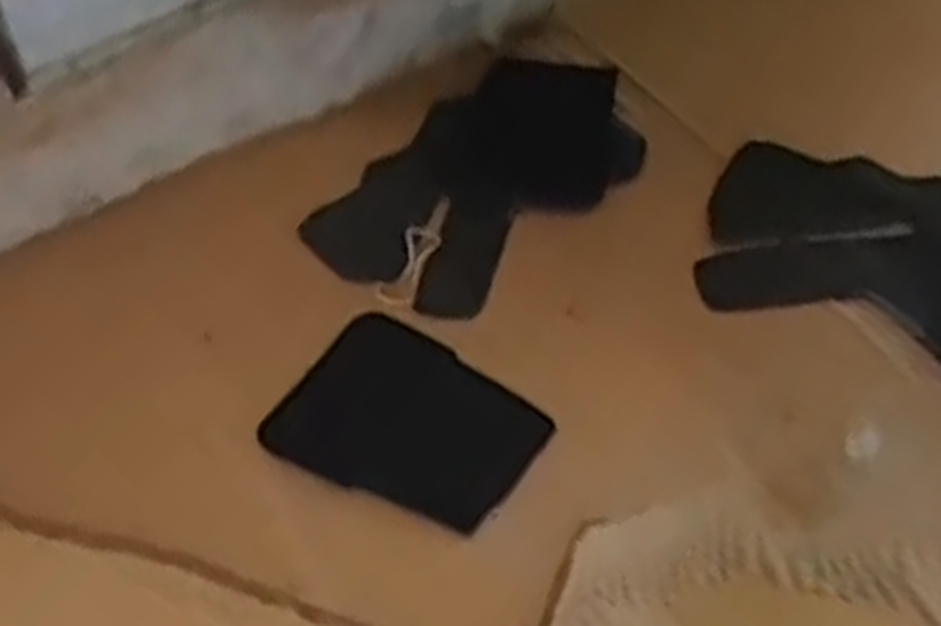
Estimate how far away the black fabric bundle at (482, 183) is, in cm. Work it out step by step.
Edge pixels: (366, 282), (615, 69)
Real size ≈ 19.0 cm
Size in pixels = √((615 - 366)² + (282 - 69)²) = 328 px
Focal length ≈ 1380 px
Distance from the camera = focal length × real size / size in pixels = 1380 × 19.0 / 328 = 79.9 cm
